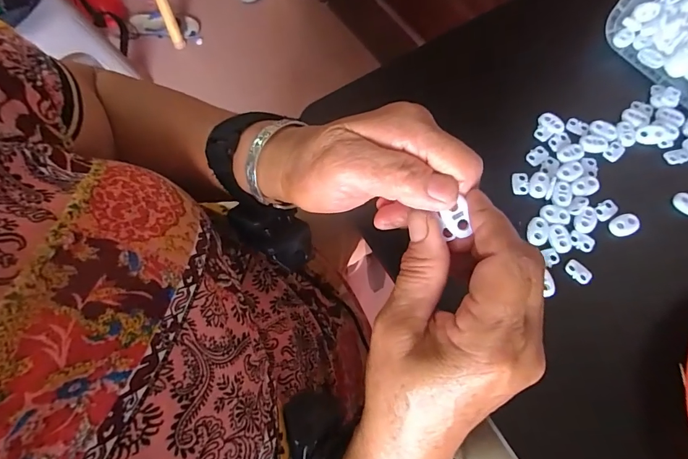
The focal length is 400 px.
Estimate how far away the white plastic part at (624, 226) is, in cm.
30.8
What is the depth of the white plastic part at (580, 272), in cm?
29.8
